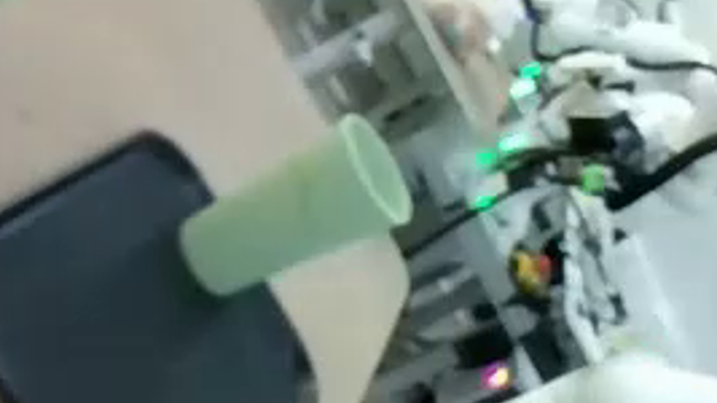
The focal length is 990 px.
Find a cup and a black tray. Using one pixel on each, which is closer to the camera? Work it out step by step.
Cup: pixel (337, 197), depth: about 68.7 cm
Black tray: pixel (165, 398), depth: about 61.8 cm
Comparison: 61.8 < 68.7
Answer: black tray
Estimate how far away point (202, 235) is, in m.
0.72
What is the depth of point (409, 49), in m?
2.68
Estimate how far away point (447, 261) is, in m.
2.73
